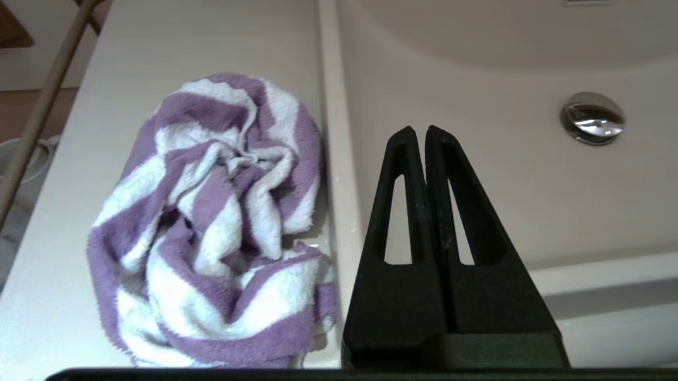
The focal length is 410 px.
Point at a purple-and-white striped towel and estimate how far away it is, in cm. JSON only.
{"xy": [216, 299], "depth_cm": 21.5}
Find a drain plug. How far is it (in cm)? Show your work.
Pixel: (593, 119)
Edge pixels: (570, 97), (615, 139)
Apparent size = sqrt((615 - 570)^2 + (139 - 97)^2) = 62 px
Physical size ≈ 6.6 cm
Distance from the camera = focal length * physical size / apparent size = 410 * 6.6 / 62 = 43.6 cm
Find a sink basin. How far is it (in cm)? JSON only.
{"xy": [635, 16], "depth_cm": 47.4}
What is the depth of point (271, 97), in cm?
31.2
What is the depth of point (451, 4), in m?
0.448
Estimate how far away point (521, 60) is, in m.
0.484
